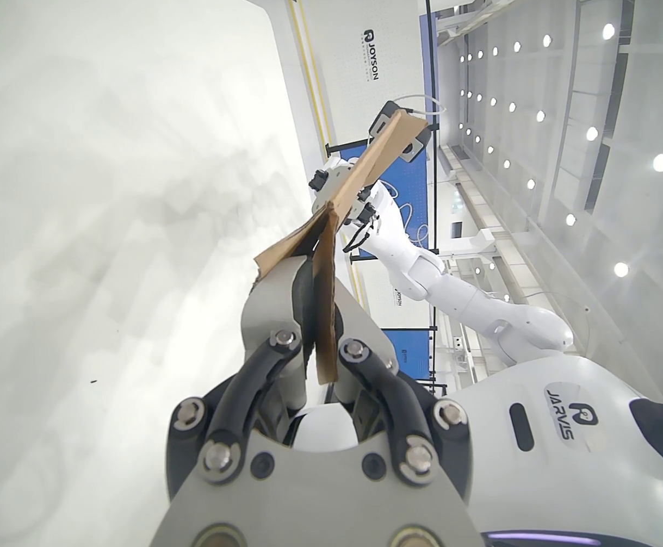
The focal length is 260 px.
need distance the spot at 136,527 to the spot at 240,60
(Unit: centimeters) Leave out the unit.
61.8
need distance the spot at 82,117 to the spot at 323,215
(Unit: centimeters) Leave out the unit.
23.1
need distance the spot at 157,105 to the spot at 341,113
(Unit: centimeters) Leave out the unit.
294.5
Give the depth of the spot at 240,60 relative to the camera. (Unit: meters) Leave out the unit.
0.413
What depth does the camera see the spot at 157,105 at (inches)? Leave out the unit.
10.3
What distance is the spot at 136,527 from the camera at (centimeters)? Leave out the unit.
20.3
